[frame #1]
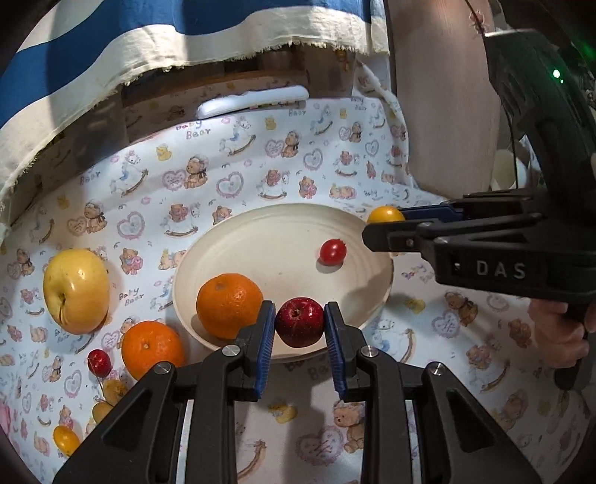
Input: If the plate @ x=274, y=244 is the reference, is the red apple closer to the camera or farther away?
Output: closer
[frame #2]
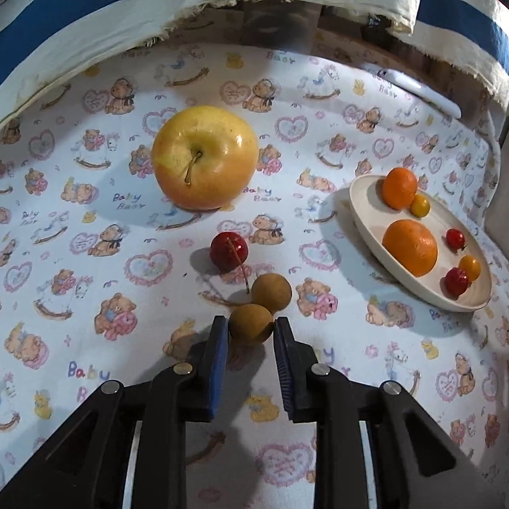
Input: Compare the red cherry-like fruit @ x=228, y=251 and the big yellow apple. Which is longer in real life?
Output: the big yellow apple
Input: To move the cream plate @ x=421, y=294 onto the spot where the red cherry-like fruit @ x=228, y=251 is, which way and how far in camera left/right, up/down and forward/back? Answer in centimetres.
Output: left: 14.4 cm; up: 3.1 cm; forward: 1.1 cm
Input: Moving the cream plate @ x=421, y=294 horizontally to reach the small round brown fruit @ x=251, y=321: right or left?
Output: left
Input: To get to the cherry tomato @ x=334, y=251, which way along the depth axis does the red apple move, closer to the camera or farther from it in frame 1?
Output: farther
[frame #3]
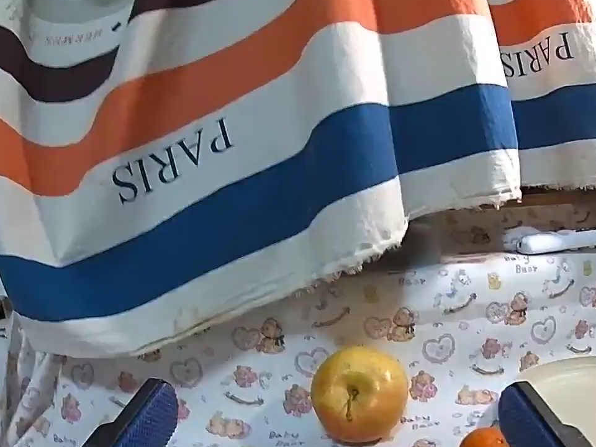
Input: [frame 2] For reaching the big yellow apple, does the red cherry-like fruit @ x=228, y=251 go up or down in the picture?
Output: up
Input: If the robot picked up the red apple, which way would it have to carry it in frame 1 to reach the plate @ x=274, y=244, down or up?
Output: up
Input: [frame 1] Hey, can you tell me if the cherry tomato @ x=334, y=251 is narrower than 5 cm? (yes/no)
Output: yes
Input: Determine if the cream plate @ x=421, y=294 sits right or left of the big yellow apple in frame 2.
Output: right
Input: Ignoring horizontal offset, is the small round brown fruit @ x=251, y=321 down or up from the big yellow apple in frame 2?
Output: down
